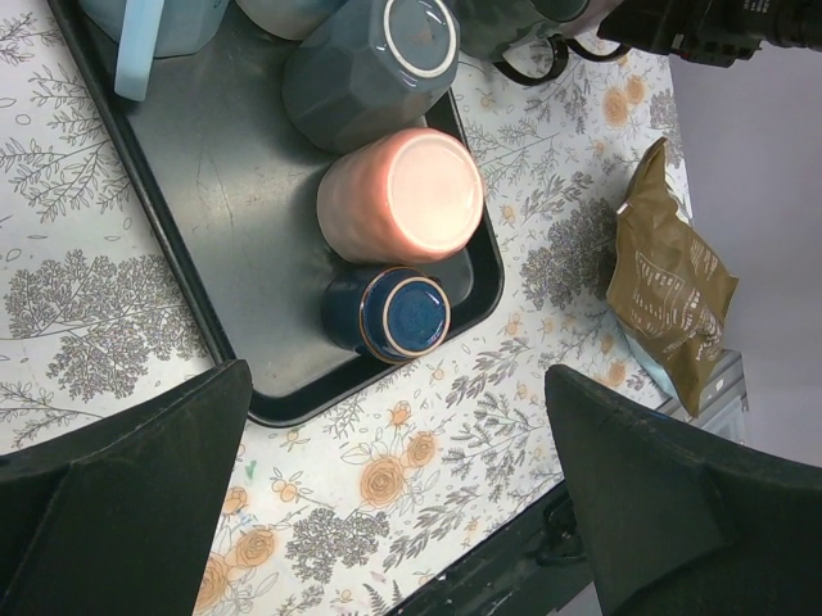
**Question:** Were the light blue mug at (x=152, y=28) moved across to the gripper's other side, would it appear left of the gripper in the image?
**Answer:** No

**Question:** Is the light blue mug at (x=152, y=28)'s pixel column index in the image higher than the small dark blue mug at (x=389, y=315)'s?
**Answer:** No

